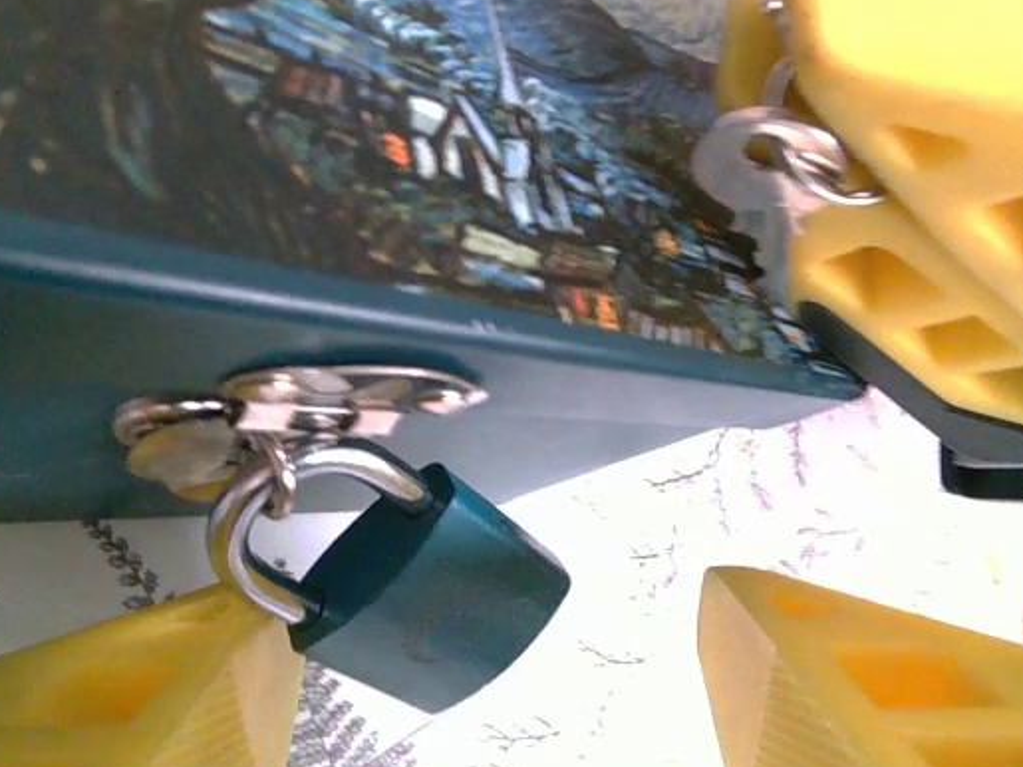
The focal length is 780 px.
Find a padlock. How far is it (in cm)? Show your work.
Pixel: (434, 591)
Opposite edges: (310, 657), (450, 473)
Apparent span = √((450 - 310)² + (657 - 473)²) = 231 px
Actual span ≈ 2.4 cm
Depth = focal length · actual span / apparent span = 780 · 2.4 / 231 = 8.1 cm
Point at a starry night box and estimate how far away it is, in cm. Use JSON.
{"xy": [205, 110], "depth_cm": 4.9}
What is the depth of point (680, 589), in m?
0.18
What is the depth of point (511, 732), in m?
0.13
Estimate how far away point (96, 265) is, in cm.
4.1
